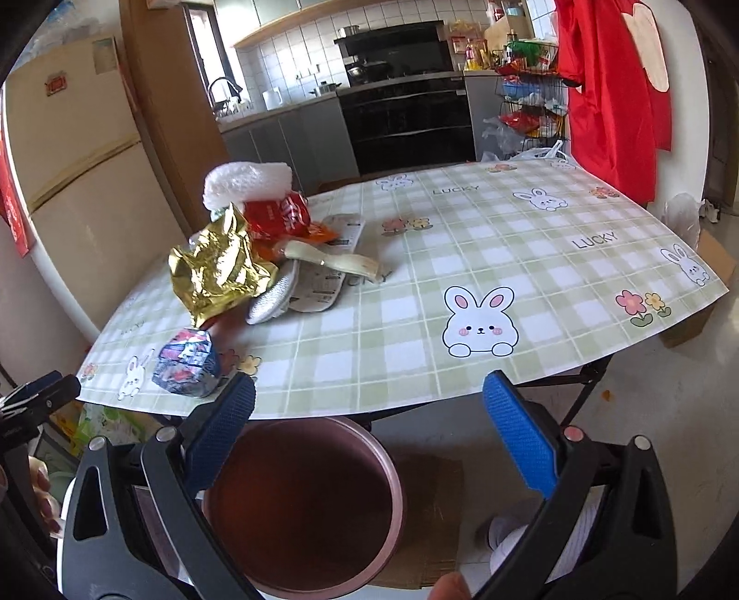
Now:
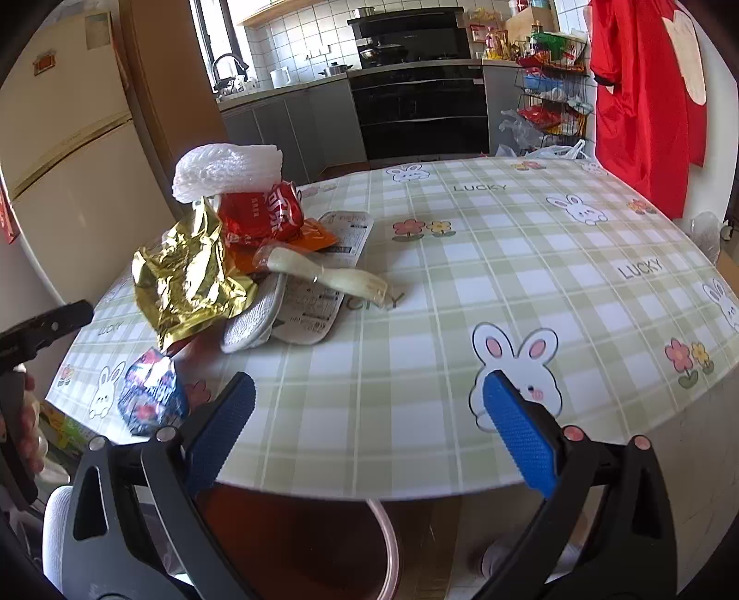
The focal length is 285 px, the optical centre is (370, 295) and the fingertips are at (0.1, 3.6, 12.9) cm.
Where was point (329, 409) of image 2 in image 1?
[337, 353]
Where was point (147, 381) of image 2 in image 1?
[181, 354]
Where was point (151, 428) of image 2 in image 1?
[188, 384]
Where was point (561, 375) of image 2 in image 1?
[517, 317]
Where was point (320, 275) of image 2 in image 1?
[326, 260]
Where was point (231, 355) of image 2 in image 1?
[256, 325]
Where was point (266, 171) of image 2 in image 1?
[279, 183]
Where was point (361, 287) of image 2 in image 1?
[358, 266]
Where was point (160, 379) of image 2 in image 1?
[195, 348]
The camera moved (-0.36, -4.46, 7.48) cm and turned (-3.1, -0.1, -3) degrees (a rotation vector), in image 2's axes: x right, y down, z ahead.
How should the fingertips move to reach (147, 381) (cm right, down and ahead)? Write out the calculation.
In image 1: (181, 354)
Lens distortion: too large to triangulate
Depth ≈ 21.4 cm
Right of the camera ≈ -22.8 cm
Down from the camera ≈ 8.8 cm
From the fingertips = (right, down, depth) − fingertips = (-22.8, 8.8, 21.4) − (0.1, 3.6, 12.9) = (-22.9, 5.2, 8.5) cm
If I closed now, would that point be between the fingertips? no
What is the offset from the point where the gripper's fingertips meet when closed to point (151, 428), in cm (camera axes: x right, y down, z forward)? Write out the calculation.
In image 1: (188, 384)
Lens distortion: too large to triangulate
Depth ≈ 17.0 cm
Right of the camera ≈ -18.8 cm
Down from the camera ≈ 11.4 cm
From the fingertips = (right, down, depth) − fingertips = (-18.8, 11.4, 17.0) − (0.1, 3.6, 12.9) = (-18.9, 7.8, 4.1) cm
If I closed now, would that point be between the fingertips? no
